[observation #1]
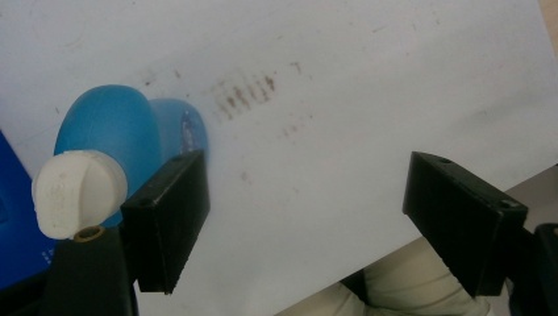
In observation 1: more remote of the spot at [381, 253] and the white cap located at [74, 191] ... the spot at [381, 253]
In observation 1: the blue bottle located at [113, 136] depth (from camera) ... 13.5 cm
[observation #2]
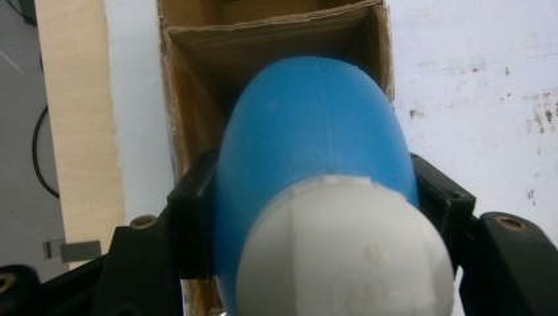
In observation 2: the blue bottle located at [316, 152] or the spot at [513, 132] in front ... the blue bottle located at [316, 152]
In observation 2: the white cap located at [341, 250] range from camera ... 5.1 cm
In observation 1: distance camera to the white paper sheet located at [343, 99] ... 30.9 cm
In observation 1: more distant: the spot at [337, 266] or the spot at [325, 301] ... the spot at [325, 301]
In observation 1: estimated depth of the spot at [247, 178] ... 31.0 cm
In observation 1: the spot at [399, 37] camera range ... 30.6 cm
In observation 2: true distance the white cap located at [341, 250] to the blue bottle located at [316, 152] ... 2.7 cm
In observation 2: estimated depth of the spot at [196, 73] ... 16.2 cm
